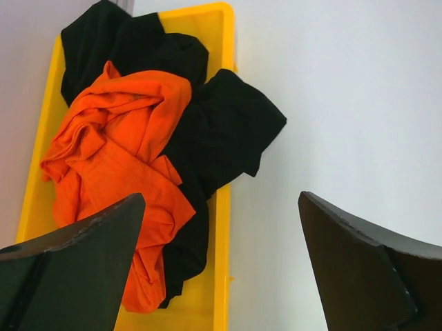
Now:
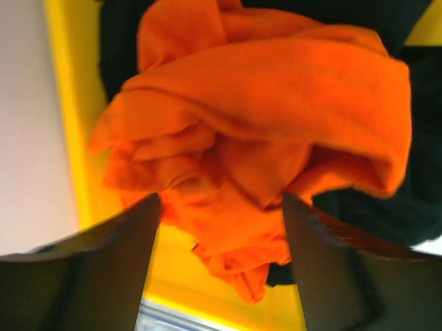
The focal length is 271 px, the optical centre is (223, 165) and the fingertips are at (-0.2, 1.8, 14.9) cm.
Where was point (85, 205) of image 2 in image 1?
[24, 222]
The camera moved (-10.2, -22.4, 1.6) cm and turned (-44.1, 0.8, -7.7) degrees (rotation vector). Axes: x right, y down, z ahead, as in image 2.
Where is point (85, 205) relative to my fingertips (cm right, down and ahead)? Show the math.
Same point in image 1: (24, 222)
Lens distortion: small
Without the rotation = (24, 222) rotated by (44.1, -0.8, 7.7) degrees = (-15, -44)
Shift in y = -44 − 205 = -249 px
Pixels from centre = -44 − 165 = -209 px
Depth = (focal length × move down − pixels from centre × move ahead) ÷ shift = (271 × (-22.4) − (-209) × 1.6) ÷ (-249) = (-6070.4 − (-334.4)) ÷ (-249) = -5736 ÷ (-249) = 23.0 cm
Right of the camera = (x − centre x) × depth ÷ focal length = (85 − 223) × 23.0 ÷ 271 = -11.7 cm
Down from the camera = (y − centre y) × depth ÷ focal length = (205 − 165) × 23.0 ÷ 271 = 3.4 cm
Offset = (right, down, depth) − fingertips = (-11.7, 3.4, 23.0) − (-0.2, 1.8, 14.9) = (-11.5, 1.6, 8.1) cm
Between the fingers? no
